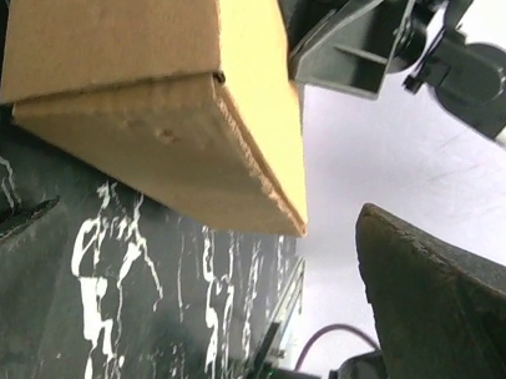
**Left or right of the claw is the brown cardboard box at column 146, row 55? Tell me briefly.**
Should be left.

